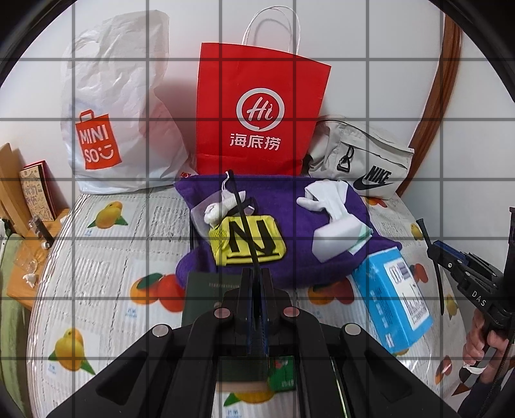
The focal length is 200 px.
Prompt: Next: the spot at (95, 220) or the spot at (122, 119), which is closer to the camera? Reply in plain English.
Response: The spot at (122, 119) sits closer.

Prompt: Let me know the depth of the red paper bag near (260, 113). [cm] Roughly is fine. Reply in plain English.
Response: Close to 31 centimeters.

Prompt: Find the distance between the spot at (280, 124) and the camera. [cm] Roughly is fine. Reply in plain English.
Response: It's roughly 33 centimeters from the lens.

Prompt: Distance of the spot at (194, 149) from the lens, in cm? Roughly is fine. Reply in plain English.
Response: Its depth is about 38 centimeters.

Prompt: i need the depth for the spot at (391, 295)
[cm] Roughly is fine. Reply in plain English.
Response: Somewhere near 21 centimeters.

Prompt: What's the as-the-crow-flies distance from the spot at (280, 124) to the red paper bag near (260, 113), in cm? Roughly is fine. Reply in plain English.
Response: Approximately 4 centimeters.

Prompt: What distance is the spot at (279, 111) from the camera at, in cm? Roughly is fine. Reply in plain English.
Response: Around 31 centimeters.

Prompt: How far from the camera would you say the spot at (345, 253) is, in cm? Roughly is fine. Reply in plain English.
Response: The camera is 31 centimeters from the spot at (345, 253).

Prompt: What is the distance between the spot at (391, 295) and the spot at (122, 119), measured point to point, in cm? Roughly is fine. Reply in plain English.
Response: 45 centimeters or so.

